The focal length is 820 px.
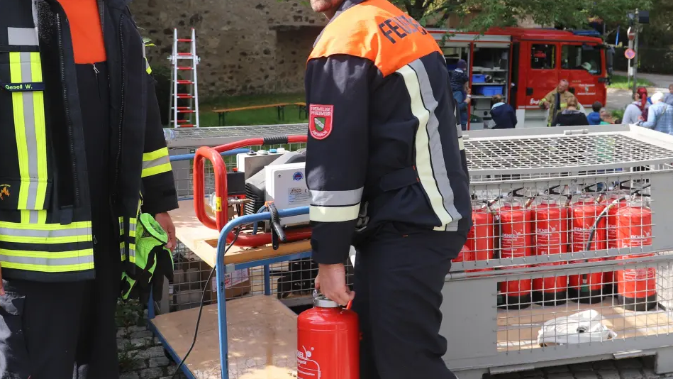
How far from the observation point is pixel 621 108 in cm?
2718

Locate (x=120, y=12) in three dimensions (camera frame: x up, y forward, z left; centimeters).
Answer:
(63, 295, 76)

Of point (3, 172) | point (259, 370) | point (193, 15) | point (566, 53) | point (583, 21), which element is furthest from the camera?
point (193, 15)

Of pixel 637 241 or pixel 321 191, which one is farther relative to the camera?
pixel 637 241

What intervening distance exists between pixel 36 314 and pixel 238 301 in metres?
2.36

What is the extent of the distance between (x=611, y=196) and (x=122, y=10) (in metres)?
2.72

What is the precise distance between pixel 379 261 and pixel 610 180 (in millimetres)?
1762

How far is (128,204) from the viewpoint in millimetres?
2938

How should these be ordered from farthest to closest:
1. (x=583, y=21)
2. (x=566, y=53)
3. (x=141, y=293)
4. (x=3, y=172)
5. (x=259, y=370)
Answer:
(x=566, y=53) → (x=583, y=21) → (x=259, y=370) → (x=141, y=293) → (x=3, y=172)

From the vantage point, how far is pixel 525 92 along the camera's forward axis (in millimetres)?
21705

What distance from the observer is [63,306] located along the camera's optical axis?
2.74m

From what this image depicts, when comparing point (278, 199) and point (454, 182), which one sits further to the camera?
point (278, 199)

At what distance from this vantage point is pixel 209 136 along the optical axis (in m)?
5.82

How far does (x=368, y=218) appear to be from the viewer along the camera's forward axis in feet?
9.69

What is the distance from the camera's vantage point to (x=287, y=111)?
23392mm

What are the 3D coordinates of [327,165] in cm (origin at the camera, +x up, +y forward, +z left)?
(8, 278, 3)

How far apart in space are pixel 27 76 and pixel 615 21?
19.3m

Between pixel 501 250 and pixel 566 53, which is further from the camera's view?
pixel 566 53

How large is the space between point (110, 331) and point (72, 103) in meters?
0.85

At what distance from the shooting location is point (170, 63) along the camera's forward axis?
80.3 feet

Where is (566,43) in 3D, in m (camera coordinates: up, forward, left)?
(3.93, 21.59, -6.19)

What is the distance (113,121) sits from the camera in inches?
113

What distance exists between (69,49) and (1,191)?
1.62 ft
